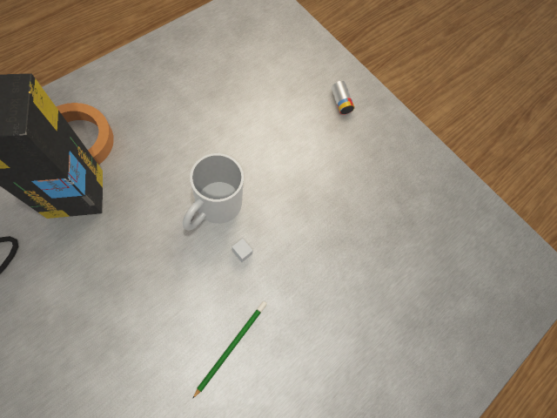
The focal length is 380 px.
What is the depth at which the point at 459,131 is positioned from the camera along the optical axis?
151.2cm

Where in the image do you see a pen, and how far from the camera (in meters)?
(230,348), 0.487 meters

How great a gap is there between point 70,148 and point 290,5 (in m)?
0.50

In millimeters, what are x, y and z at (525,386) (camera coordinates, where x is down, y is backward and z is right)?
(564, -1197, 786)

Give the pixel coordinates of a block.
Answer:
(242, 250)

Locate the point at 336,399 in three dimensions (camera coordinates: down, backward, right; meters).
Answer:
(0.247, -0.488, 0.075)

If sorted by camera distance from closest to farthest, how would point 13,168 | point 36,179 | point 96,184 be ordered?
point 13,168 → point 36,179 → point 96,184

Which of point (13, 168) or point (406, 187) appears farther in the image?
point (406, 187)

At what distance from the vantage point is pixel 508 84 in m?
1.63

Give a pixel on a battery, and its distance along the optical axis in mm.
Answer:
(343, 97), 624 mm

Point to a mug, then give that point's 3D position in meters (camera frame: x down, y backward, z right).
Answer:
(215,185), at (-0.036, -0.567, -0.095)

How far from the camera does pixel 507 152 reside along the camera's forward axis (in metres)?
1.50

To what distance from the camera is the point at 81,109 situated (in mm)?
563

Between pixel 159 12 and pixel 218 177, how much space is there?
1.31 meters

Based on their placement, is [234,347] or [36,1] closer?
[234,347]

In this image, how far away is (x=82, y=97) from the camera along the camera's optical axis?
0.60 meters

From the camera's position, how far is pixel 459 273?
0.57 m

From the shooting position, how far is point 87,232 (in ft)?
1.72

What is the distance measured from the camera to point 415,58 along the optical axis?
1.62 m

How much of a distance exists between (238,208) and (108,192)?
19.3cm

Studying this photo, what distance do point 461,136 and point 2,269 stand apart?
5.048 feet
